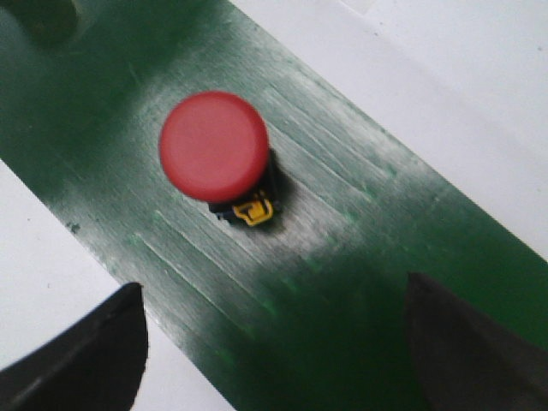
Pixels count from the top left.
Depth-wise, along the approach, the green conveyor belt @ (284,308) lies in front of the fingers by 7 centimeters.
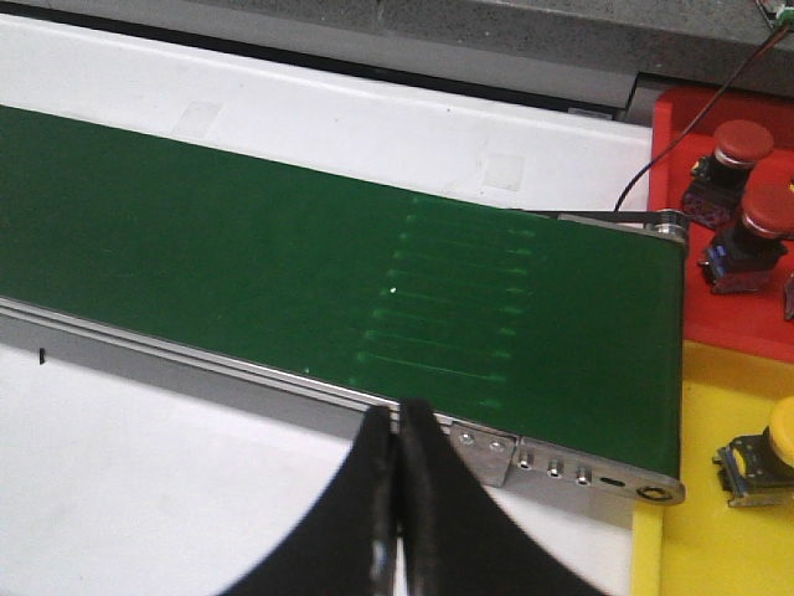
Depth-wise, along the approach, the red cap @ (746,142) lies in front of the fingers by 32 centimeters.
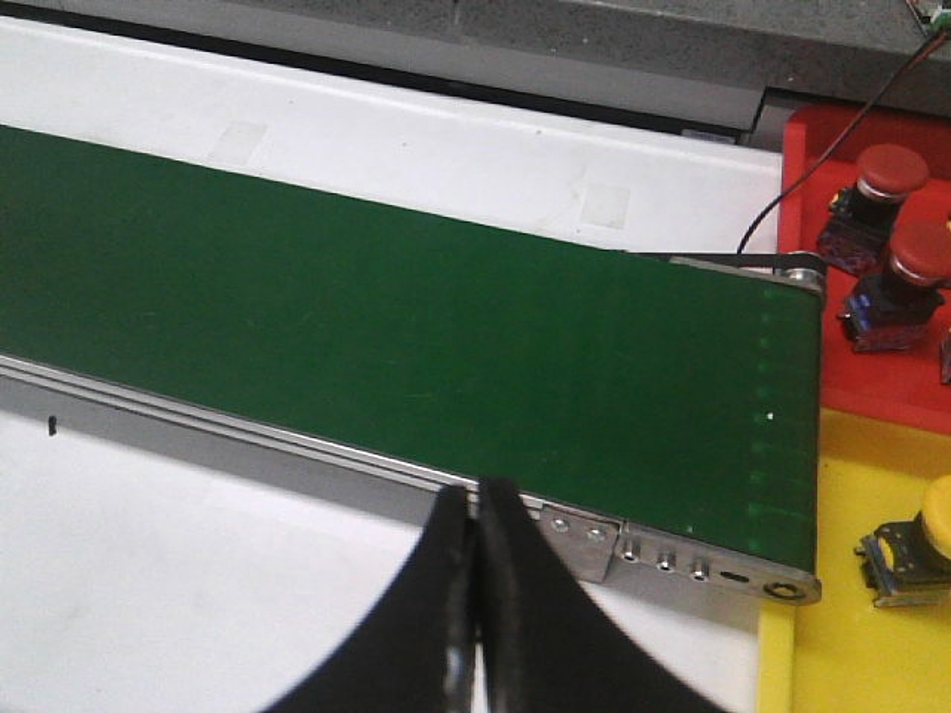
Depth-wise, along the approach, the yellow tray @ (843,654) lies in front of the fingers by 17 centimeters.
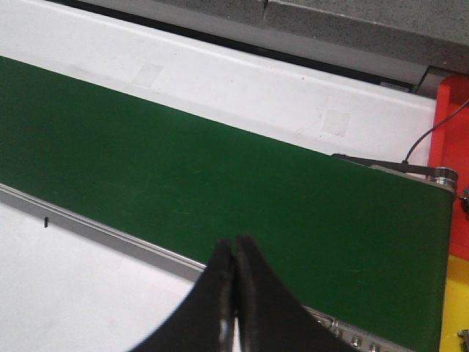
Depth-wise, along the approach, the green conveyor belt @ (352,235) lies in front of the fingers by 18 centimeters.
